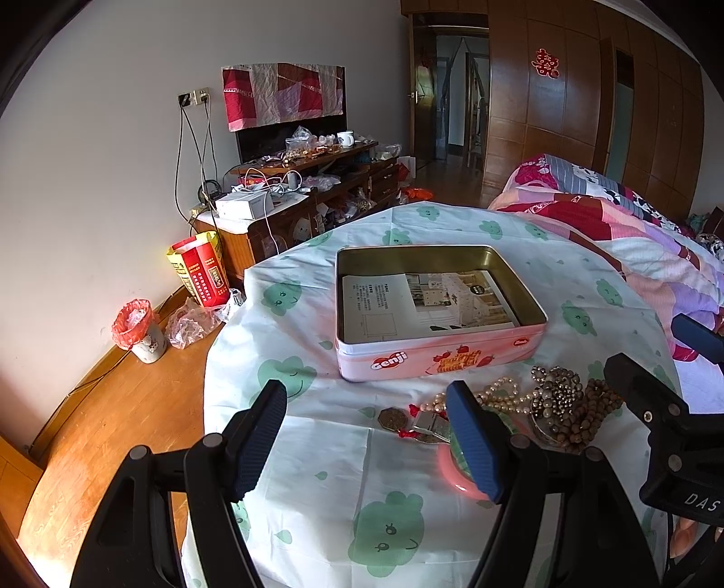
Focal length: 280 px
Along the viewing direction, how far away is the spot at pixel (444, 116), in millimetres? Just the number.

3405

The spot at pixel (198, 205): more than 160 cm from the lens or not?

No.

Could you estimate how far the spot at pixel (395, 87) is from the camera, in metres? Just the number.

2.085

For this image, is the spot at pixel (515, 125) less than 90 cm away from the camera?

No.

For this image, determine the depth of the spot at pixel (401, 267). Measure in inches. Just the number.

13.3

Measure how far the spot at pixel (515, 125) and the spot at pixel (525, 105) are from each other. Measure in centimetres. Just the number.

27.1

